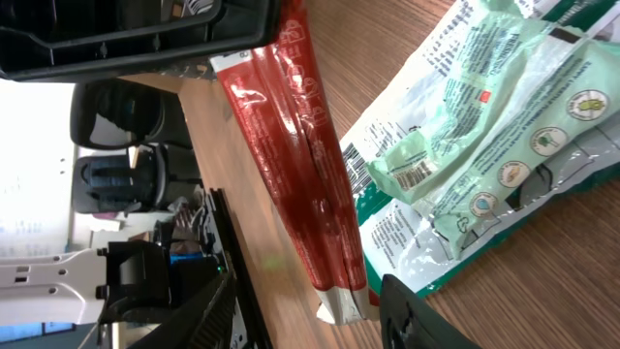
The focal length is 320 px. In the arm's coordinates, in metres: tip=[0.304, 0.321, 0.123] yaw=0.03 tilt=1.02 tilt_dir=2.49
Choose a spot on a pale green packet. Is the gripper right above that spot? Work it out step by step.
Pale green packet: pixel (418, 164)
Spot straight below the gripper: (358, 280)
Error right in the image: about -0.023 m (measured in the arm's xy plane; from this camera angle, the point appears right of the landing spot)
Error up in the image: about 0.053 m
Image right, in the arm's axes = (cos(yaw), sin(yaw)) = (cos(0.03), sin(0.03)) = (1.000, 0.030)
Image up, in the arm's axes = (-sin(yaw), cos(yaw)) = (-0.030, 1.000)
Move = error right * image right + error up * image up = -0.023 * (1.000, 0.030) + 0.053 * (-0.030, 1.000) = (-0.025, 0.052) m
Goal = tip + move = (0.304, 0.321) + (-0.025, 0.052) = (0.279, 0.373) m
Distance to move = sqrt((-0.025)^2 + 0.052^2) = 0.058 m
Lined up (within 0.02 m)? 0.058 >= 0.02, so no
